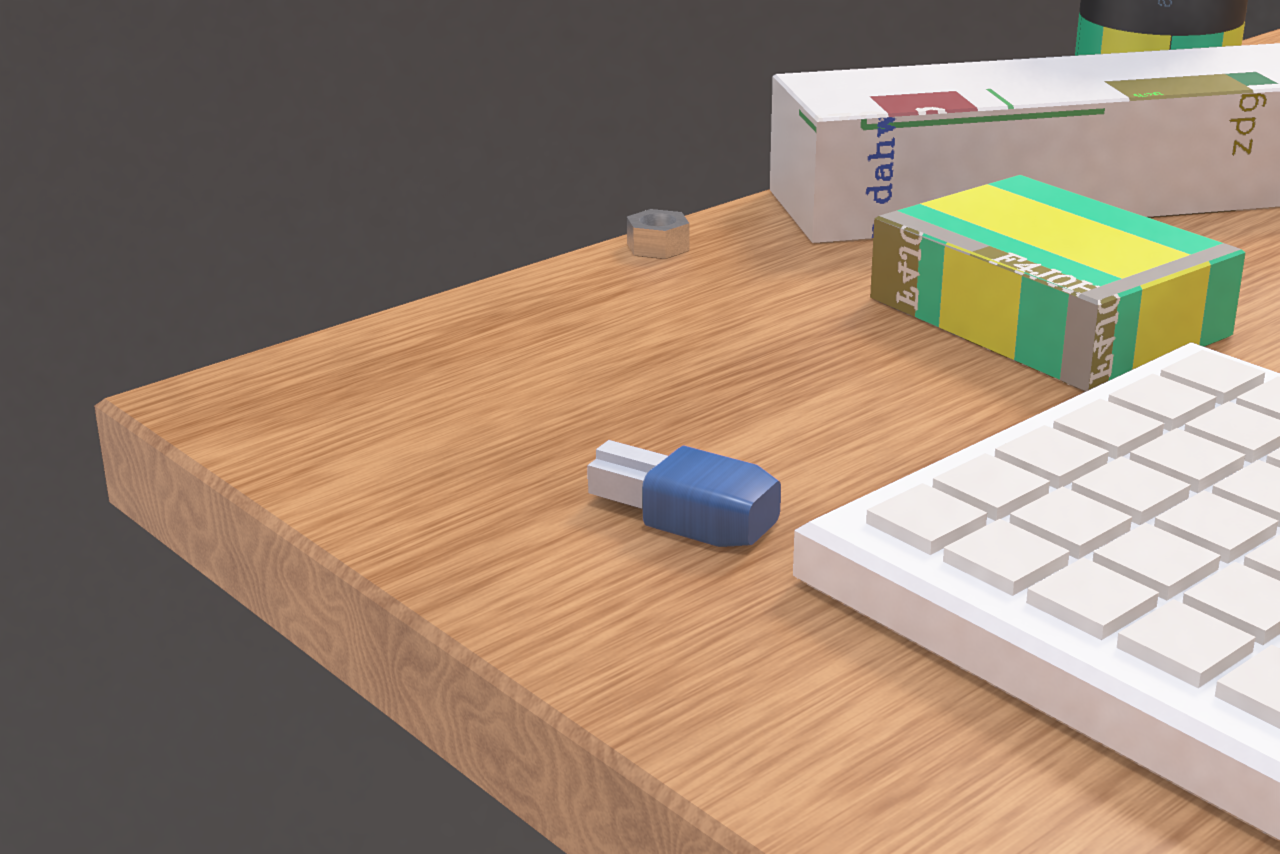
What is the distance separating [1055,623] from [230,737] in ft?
2.254

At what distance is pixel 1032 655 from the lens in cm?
30.8

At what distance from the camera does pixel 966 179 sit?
0.517m

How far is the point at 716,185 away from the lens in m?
1.031

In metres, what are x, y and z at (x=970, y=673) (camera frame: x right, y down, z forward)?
(0.059, 0.044, 0.324)

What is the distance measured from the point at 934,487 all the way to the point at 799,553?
3.1 centimetres

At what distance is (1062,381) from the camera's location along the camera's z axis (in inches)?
17.03

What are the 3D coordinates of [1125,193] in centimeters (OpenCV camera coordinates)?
(14.1, -6.8, 52.9)

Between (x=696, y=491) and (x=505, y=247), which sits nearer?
(x=696, y=491)

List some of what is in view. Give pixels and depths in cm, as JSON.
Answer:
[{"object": "box", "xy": [1055, 279], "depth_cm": 42.9}, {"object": "plug", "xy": [689, 492], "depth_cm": 36.1}]

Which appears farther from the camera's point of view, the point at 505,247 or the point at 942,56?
the point at 942,56

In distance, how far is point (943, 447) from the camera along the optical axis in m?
0.403

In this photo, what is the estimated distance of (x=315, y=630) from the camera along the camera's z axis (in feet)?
1.230

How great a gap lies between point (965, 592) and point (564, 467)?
4.20 inches

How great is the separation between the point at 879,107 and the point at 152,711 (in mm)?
539

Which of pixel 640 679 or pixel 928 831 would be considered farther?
pixel 640 679

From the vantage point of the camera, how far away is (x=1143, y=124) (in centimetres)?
52.0

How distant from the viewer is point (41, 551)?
0.818m
